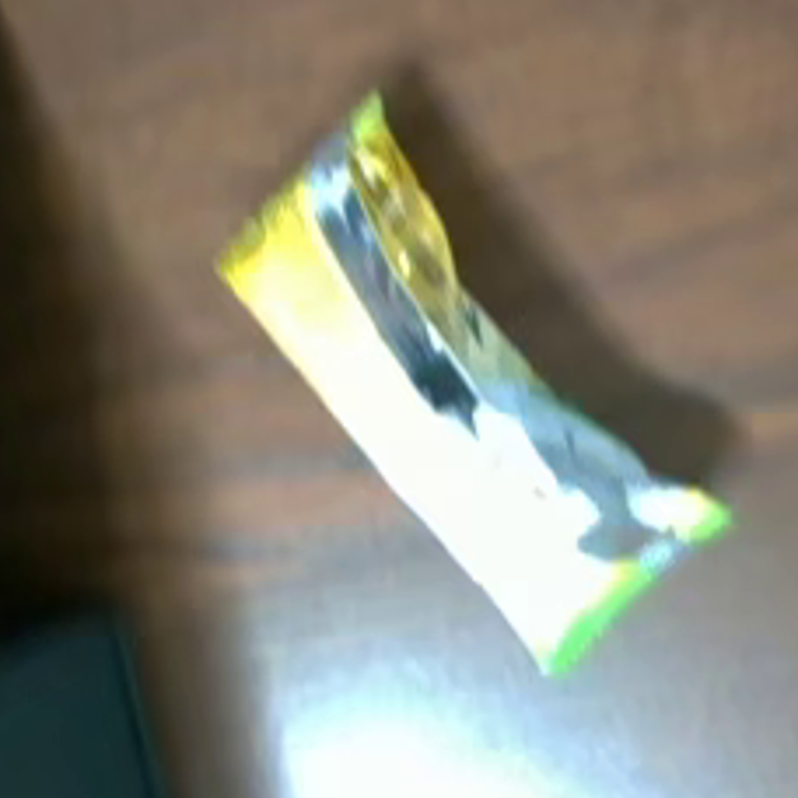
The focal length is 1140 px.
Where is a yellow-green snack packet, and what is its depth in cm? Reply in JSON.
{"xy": [537, 495], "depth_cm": 22.2}
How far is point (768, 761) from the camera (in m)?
0.25
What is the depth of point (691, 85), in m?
0.24
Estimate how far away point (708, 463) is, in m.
0.25
